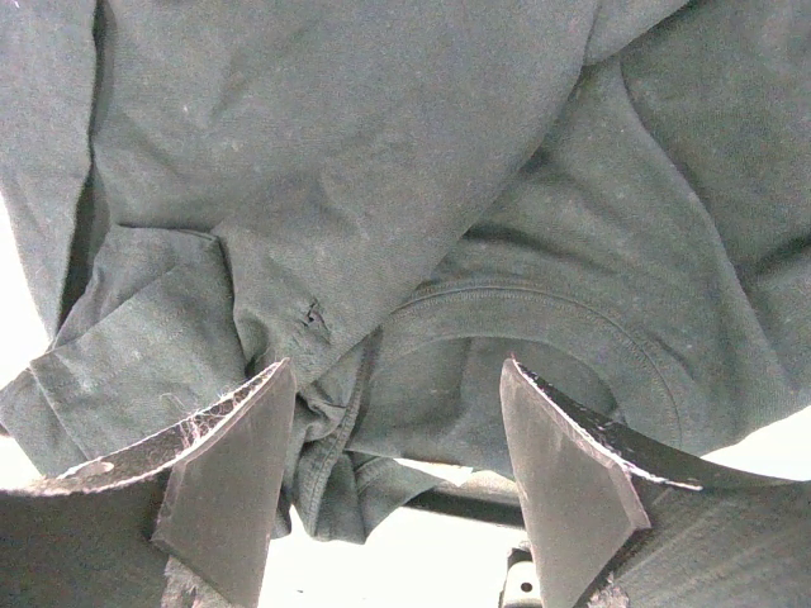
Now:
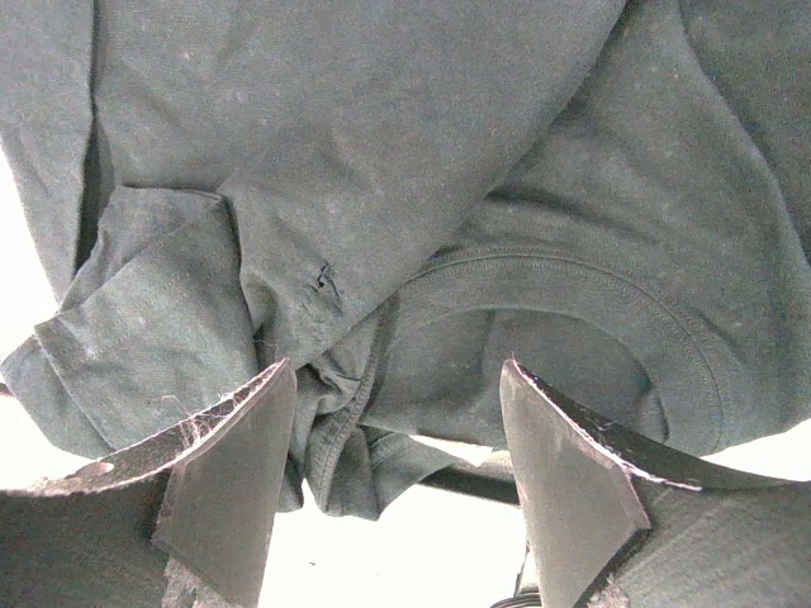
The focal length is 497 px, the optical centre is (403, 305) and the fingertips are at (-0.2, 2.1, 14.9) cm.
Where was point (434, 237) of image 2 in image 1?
[415, 273]
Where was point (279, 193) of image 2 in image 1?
[271, 235]
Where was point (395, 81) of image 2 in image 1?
[379, 135]
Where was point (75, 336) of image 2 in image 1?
[71, 370]
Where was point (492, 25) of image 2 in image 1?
[466, 90]
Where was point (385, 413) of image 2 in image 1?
[370, 438]
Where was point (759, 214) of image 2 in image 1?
[700, 248]
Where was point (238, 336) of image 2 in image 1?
[231, 368]
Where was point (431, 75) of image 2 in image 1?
[411, 130]
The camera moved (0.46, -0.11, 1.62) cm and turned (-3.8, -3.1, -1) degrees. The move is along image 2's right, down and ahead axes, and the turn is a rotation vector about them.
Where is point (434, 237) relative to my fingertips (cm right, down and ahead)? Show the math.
Same point in image 1: (415, 273)
Lens distortion: small
Corrected for the turn = (415, 273) rotated by (3.8, 3.1, 1) degrees = (443, 240)
Disparity in x = 443 − 434 = 9 px, too small to triangulate
Depth ≈ 17.5 cm
Right of the camera = (x − centre x) × depth ÷ focal length = (434 − 403) × 17.5 ÷ 497 = 1.1 cm
Down from the camera = (y − centre y) × depth ÷ focal length = (237 − 305) × 17.5 ÷ 497 = -2.4 cm
From the fingertips = (right, down, depth) − fingertips = (1.1, -2.4, 17.5) − (-0.2, 2.1, 14.9) = (1.3, -4.5, 2.6) cm
Is that point where the fingertips would close? no
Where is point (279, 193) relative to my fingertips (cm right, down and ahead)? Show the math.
Same point in image 1: (271, 235)
Lens distortion: small
Corrected for the turn = (271, 235) rotated by (3.8, 3.1, 1) degrees = (300, 200)
Disparity in x = 300 − 279 = 21 px
Pixels from centre = 300 − 403 = -103 px
Depth = (focal length × move right − pixels from centre × move ahead) ÷ disparity = (497 × 0.46 − (-103) × 1.62) ÷ 21 = (228.62 − (-166.86)) ÷ 21 = 395.48 ÷ 21 = 18.8 cm
Right of the camera = (x − centre x) × depth ÷ focal length = (279 − 403) × 18.8 ÷ 497 = -4.7 cm
Down from the camera = (y − centre y) × depth ÷ focal length = (193 − 305) × 18.8 ÷ 497 = -4.2 cm
From the fingertips = (right, down, depth) − fingertips = (-4.7, -4.2, 18.8) − (-0.2, 2.1, 14.9) = (-4.5, -6.3, 3.9) cm
Is that point where the fingertips would close? no
